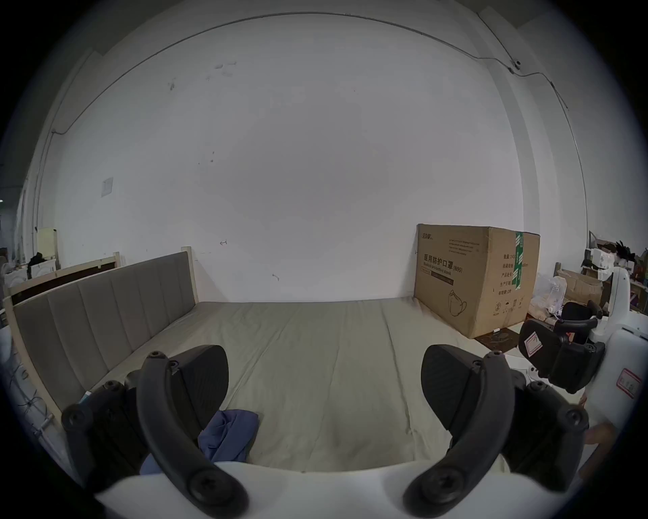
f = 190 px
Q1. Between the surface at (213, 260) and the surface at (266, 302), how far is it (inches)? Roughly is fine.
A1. 18

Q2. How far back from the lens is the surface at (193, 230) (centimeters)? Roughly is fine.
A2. 107

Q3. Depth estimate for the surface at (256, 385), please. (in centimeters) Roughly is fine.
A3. 48

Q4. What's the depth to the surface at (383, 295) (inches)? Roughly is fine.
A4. 48

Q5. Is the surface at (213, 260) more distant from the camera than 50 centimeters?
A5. Yes

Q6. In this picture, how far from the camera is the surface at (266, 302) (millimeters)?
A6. 1155

